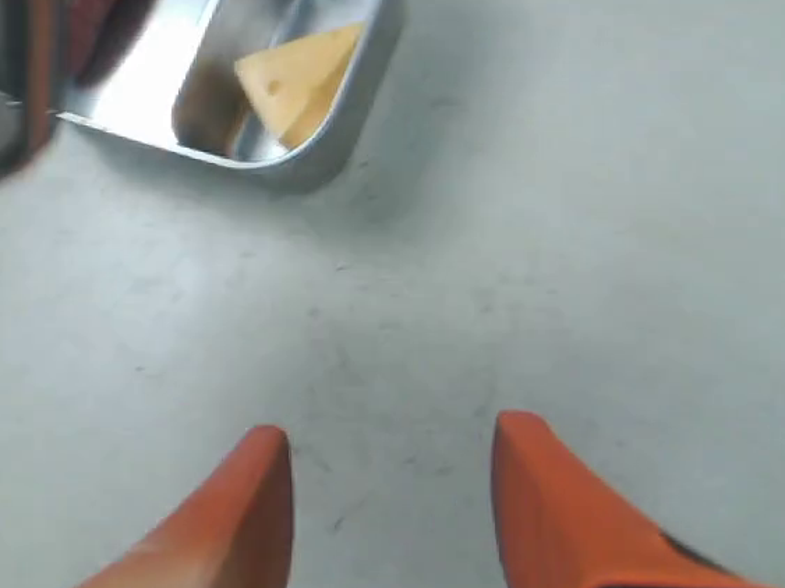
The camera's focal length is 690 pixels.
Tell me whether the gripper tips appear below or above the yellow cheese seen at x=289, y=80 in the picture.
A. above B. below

B. below

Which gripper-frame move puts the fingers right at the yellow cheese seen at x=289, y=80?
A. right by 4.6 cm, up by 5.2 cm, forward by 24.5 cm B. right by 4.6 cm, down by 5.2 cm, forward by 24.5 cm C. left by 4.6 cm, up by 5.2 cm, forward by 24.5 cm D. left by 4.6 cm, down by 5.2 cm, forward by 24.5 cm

C. left by 4.6 cm, up by 5.2 cm, forward by 24.5 cm

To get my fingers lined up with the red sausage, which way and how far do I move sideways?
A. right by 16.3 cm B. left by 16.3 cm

B. left by 16.3 cm

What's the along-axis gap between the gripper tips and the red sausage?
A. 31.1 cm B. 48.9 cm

A. 31.1 cm

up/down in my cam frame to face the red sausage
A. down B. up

B. up

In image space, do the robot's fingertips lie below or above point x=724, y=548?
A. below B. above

B. above

